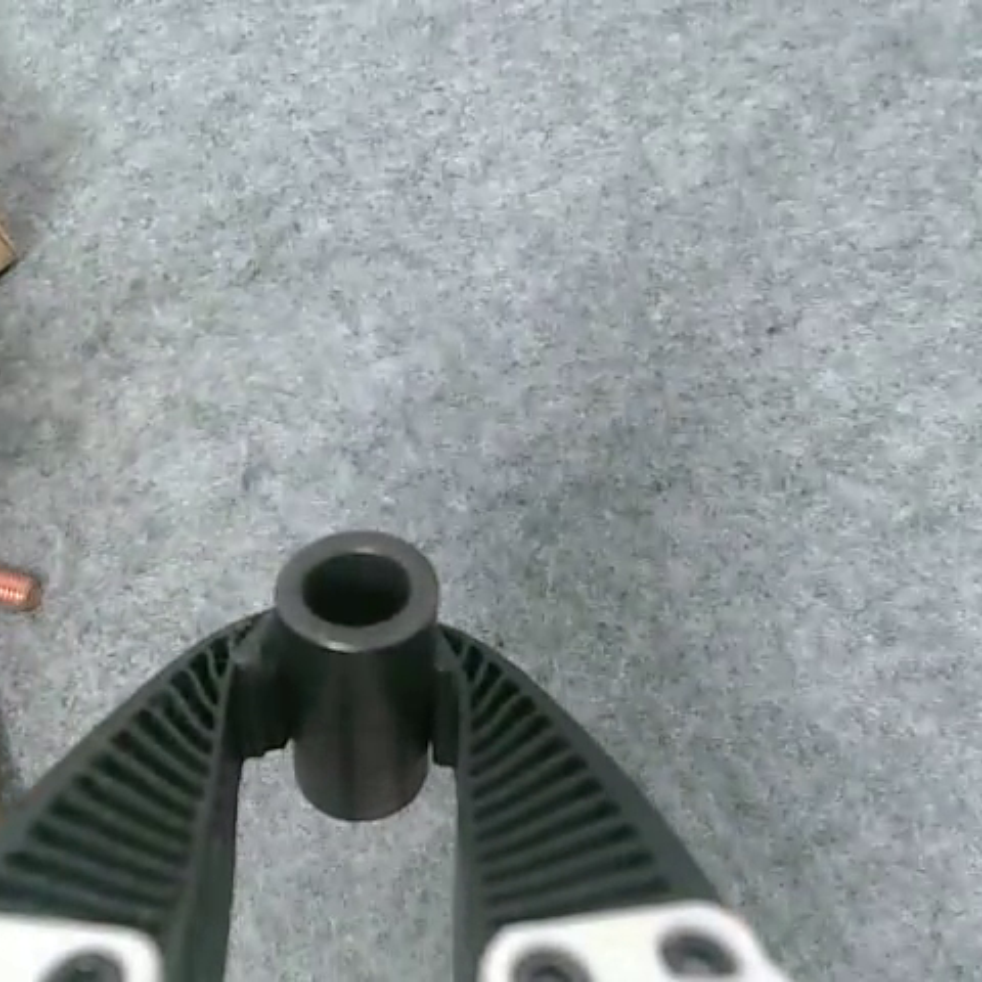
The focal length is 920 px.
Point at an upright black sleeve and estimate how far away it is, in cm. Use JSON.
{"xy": [356, 686], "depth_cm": 10.8}
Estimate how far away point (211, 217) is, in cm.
29.2
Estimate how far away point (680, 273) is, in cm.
25.9
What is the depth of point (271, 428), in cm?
25.9
